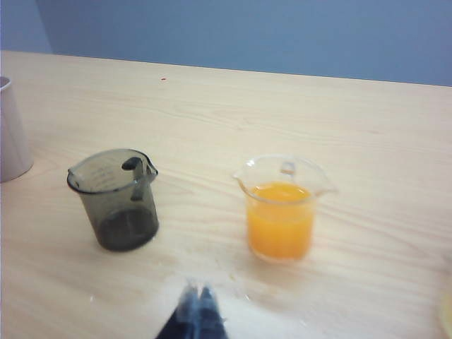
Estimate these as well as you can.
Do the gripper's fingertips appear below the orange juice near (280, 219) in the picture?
Yes.

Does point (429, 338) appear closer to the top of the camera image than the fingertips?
No.

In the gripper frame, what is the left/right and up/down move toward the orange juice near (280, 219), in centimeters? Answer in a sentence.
To center the orange juice near (280, 219) on the tool axis, the gripper moves 4.1 centimeters to the right and 6.3 centimeters down.

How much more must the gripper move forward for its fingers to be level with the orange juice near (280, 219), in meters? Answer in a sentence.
Counting only the direction the gripper points, the orange juice near (280, 219) is ahead of the jaw tips by 0.108 meters.

